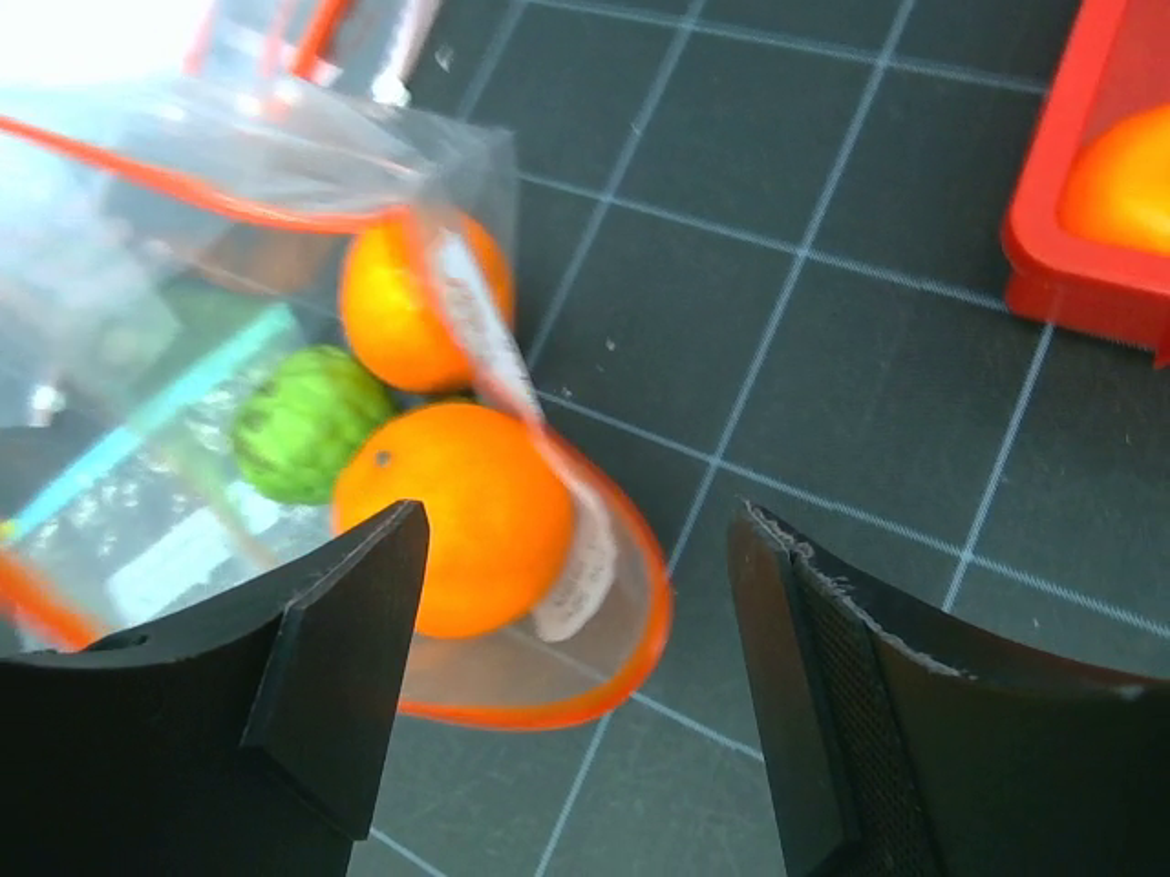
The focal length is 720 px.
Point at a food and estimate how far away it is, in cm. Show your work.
Pixel: (311, 415)
Edge pixels: (258, 489), (354, 360)
Span in the image = √((354 - 258)² + (489 - 360)²) = 161 px
Physical span ≈ 6.8 cm
Distance = focal length · physical span / span in the image = 720 · 6.8 / 161 = 30.4 cm
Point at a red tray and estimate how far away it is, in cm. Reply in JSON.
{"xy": [1079, 284], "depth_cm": 23.4}
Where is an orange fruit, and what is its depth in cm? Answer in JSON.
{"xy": [461, 457], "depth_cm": 22.7}
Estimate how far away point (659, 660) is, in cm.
30.9
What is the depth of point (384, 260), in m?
0.29
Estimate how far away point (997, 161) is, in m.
0.32
